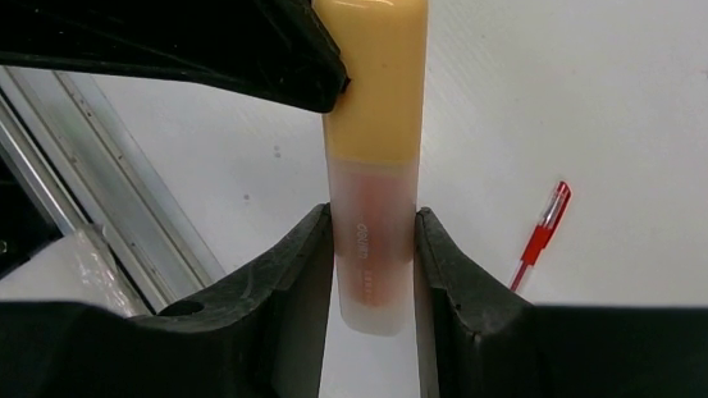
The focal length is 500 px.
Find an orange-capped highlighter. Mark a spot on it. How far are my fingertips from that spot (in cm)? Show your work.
Where the fingertips would meet: pixel (372, 218), depth ~ 14.9 cm
Orange-capped highlighter: pixel (374, 13), depth ~ 9.5 cm
Ahead = object depth - fingertip depth = 9.5 - 14.9 = -5.4 cm
Right of the fingertips ~ 0.2 cm
Down from the fingertips ~ -4.6 cm
Distance = sqrt(ahead**2 + right**2 + down**2) = sqrt((-5.4)**2 + 0.2**2 + (-4.6)**2) = 7.1 cm
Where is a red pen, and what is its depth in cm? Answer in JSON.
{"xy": [551, 218], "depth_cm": 37.1}
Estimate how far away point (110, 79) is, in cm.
38.1
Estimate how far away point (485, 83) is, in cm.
38.2
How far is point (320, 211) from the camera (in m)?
0.137
